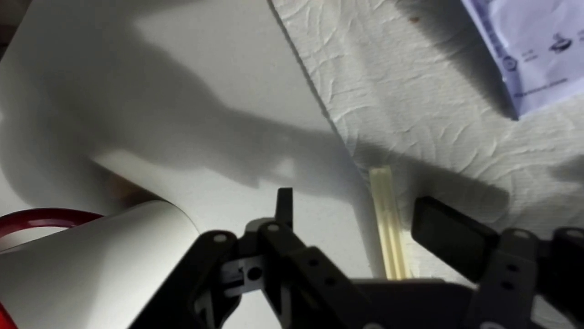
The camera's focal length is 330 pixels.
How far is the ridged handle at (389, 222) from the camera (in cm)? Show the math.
Real span ≈ 1.1 cm
Edges: (377, 225), (400, 221)
Apparent span = sqrt((400 - 377)^2 + (225 - 221)^2) = 23 px
Distance from the camera = focal length * real span / apparent span = 330 * 1.1 / 23 = 15.8 cm
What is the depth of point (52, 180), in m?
0.307
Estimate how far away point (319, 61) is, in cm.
16.4
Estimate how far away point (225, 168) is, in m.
0.212
